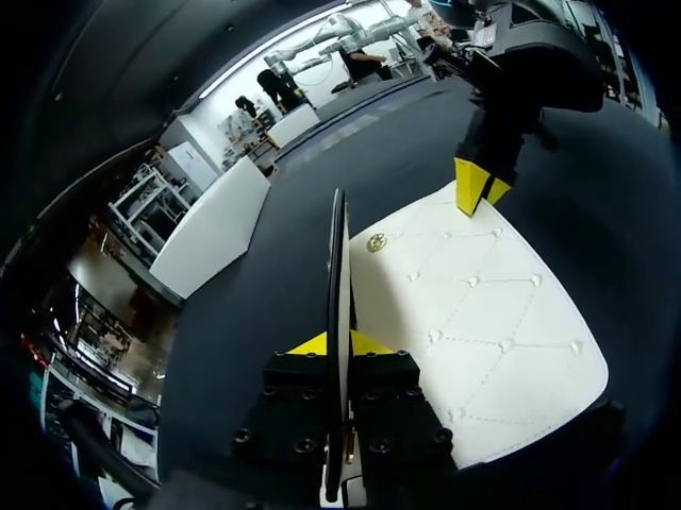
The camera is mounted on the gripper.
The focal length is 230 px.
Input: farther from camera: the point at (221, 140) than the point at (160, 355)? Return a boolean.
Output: true
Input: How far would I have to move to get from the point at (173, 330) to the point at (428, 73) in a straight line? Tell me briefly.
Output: roughly 4.34 m
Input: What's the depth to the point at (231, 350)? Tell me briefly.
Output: That's 0.29 m.
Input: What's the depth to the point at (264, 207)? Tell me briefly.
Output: That's 0.63 m.
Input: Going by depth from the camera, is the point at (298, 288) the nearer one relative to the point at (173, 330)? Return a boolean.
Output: true
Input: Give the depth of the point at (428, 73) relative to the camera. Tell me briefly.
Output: The point at (428, 73) sits about 1.37 m away.
